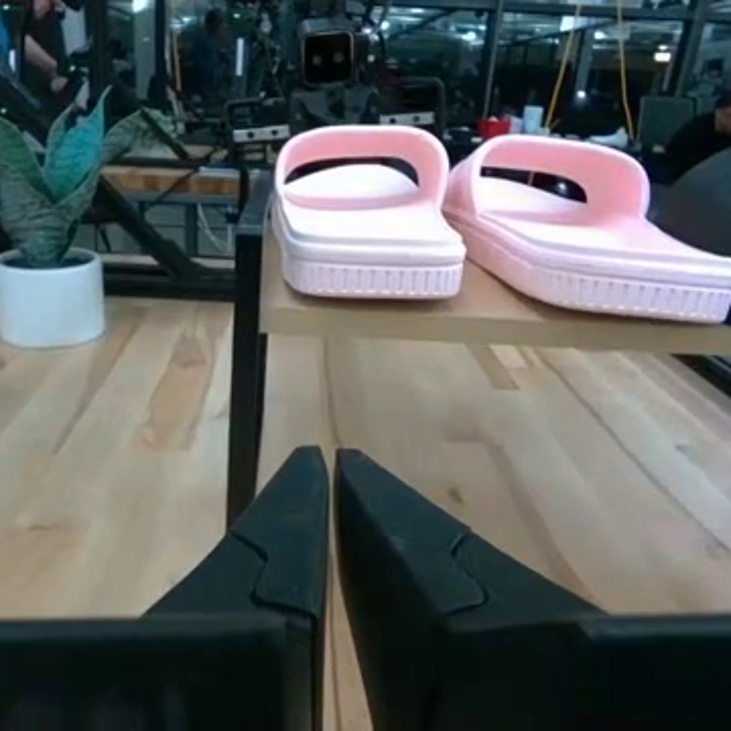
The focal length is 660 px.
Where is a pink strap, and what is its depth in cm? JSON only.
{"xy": [354, 141], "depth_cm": 36.7}
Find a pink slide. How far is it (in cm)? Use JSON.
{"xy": [575, 252], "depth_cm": 26.0}
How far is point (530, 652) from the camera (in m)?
0.04
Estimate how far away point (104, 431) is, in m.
0.47
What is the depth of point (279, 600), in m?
0.06
